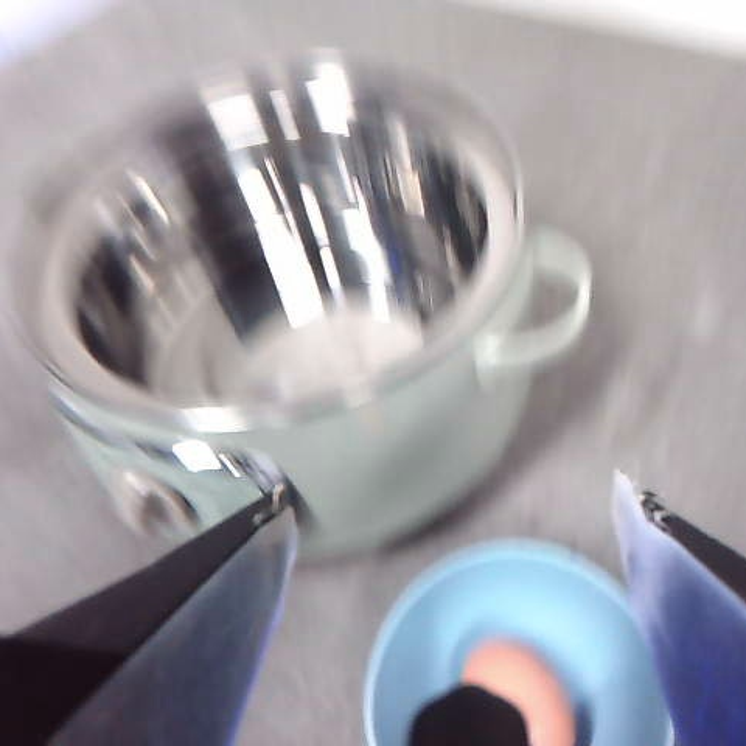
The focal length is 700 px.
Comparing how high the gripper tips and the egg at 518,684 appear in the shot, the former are higher.
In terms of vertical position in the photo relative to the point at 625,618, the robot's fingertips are further up.
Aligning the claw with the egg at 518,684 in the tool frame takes 2.5 cm right and 15.8 cm down.
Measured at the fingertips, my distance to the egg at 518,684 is 19.6 cm.
